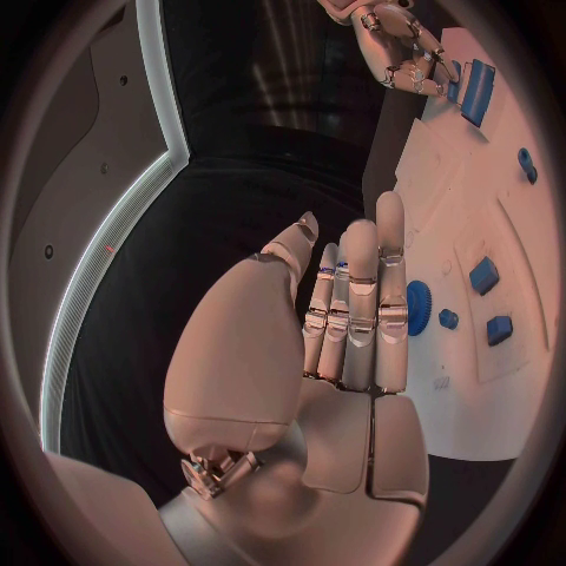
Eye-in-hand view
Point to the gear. x=418, y=309
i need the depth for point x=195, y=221 Its depth is about 976mm.
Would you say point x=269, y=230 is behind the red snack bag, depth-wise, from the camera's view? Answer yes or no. This image doesn't seem to have a red snack bag in it.
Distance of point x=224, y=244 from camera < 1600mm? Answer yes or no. yes
